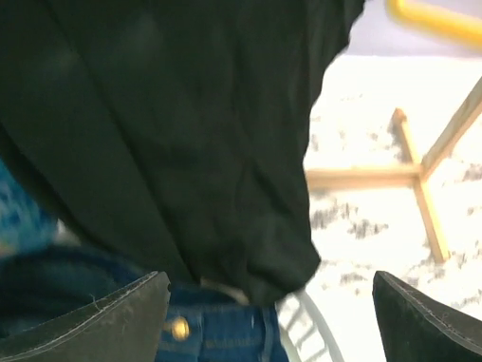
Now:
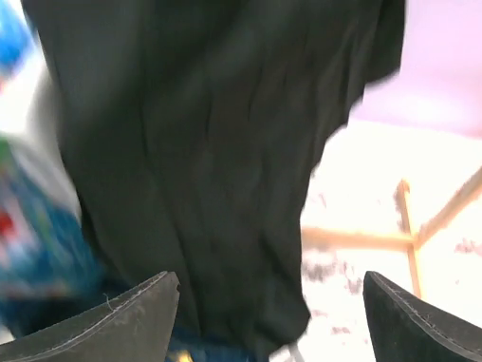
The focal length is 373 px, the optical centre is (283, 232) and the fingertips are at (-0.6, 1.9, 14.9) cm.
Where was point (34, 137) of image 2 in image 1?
out of view
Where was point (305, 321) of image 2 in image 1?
[313, 266]
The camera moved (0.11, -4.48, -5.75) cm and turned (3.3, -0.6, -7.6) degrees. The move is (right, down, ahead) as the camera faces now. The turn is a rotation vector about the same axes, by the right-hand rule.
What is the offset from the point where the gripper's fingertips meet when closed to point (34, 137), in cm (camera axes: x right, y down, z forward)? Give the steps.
In image 1: out of view, so can't triangulate
Estimated depth ≈ 18.5 cm
Right of the camera ≈ -12.5 cm
Down from the camera ≈ -4.8 cm
Offset = (right, down, depth) - fingertips = (-12.5, -4.8, 18.5) - (-0.6, 1.9, 14.9) = (-11.9, -6.7, 3.6) cm
Is that point where the fingertips would close? no
